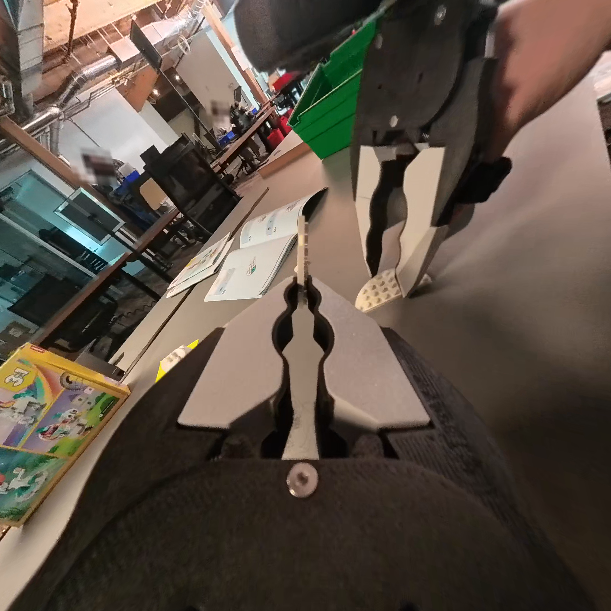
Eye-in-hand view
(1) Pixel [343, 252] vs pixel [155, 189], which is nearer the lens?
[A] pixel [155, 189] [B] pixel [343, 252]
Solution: [B]
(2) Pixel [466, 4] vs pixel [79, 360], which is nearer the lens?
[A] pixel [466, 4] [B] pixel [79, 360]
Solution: [A]
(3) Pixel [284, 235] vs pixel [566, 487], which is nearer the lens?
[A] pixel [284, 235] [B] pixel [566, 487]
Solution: [B]
